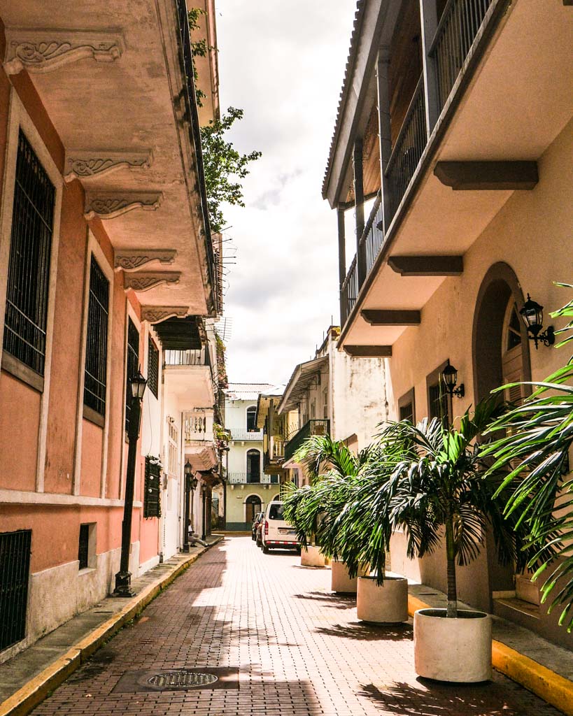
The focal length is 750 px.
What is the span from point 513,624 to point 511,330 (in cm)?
356

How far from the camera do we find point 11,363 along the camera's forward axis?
22.4 ft

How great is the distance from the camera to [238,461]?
6419 centimetres

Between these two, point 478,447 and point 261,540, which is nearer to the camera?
point 478,447

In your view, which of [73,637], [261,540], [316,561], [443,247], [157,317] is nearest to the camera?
[73,637]

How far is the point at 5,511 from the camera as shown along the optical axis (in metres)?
6.58

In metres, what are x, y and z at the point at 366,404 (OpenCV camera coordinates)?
(2.80, 1.63, 26.16)

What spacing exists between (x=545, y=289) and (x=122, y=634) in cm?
617

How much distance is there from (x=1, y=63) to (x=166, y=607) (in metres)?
8.05

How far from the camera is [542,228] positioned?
7.50m

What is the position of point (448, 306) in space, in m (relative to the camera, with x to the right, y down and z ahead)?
(2.46, -0.78, 11.38)

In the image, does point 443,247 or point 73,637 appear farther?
point 443,247

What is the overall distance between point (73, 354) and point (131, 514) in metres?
3.76

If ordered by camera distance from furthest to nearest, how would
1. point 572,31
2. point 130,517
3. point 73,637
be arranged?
point 130,517 > point 73,637 > point 572,31

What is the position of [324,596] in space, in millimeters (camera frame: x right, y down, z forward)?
(647, 4079, 12781)

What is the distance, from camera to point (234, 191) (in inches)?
636

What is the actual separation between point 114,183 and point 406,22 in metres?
5.53

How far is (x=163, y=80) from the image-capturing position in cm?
723

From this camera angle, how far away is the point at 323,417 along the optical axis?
31297 mm

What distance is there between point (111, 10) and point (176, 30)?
2.05 feet

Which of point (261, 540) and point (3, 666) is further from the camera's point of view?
point (261, 540)

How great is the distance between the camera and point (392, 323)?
13.2 meters

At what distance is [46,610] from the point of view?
26.0 ft
